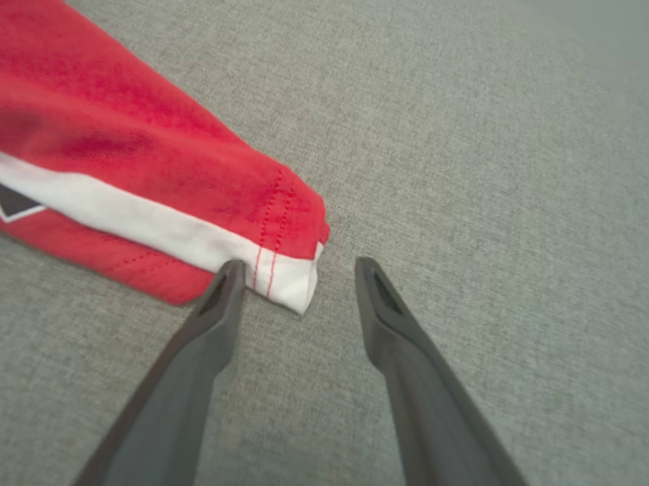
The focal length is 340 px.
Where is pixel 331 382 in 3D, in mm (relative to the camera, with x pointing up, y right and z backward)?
(-42, 2, -103)

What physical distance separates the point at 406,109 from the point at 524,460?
140 millimetres

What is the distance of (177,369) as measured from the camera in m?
0.067

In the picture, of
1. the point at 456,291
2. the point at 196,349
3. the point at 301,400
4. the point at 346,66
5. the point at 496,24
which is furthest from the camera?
the point at 496,24

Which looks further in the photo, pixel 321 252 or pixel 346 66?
pixel 346 66

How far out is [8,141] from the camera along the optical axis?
8.1 cm

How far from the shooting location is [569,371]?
127 millimetres

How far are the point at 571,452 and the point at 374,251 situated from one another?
0.295 feet

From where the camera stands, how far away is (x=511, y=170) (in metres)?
0.162

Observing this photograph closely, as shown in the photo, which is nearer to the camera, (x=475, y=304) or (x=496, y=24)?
(x=475, y=304)

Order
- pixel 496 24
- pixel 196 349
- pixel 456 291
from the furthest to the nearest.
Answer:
pixel 496 24
pixel 456 291
pixel 196 349

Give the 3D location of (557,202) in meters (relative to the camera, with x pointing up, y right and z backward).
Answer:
(0.018, 0.103, -0.162)

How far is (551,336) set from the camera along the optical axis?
0.130 m

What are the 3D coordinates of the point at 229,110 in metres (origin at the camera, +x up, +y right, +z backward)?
(0.053, -0.038, -0.131)

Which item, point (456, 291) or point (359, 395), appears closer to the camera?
point (359, 395)

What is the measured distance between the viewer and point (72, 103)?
0.277ft

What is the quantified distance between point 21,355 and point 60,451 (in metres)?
0.028

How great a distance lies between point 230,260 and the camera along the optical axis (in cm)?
10.1

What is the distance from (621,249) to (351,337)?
0.443 ft

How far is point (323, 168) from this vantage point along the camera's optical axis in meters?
0.132

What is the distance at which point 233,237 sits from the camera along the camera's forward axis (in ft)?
0.333

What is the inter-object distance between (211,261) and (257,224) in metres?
0.018

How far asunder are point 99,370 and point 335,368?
6.8 cm
